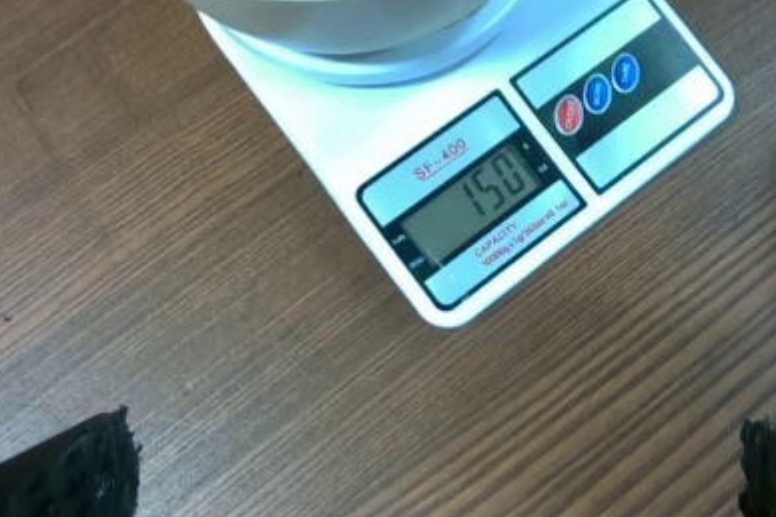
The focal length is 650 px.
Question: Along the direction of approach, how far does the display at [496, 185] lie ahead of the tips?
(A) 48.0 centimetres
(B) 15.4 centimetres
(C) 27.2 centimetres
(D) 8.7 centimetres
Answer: B

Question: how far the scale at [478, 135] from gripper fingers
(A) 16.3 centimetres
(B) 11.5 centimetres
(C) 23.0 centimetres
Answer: A

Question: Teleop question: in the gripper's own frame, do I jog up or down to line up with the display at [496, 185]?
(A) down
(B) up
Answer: A

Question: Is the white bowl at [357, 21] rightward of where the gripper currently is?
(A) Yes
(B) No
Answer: B

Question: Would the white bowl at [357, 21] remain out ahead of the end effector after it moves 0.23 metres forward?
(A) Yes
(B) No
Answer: B

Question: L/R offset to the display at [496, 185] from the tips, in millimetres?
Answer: Right: 16 millimetres

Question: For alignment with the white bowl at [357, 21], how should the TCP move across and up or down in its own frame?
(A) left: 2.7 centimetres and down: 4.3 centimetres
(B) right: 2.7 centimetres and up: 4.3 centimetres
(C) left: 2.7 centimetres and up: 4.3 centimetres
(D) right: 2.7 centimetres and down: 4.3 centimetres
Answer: C

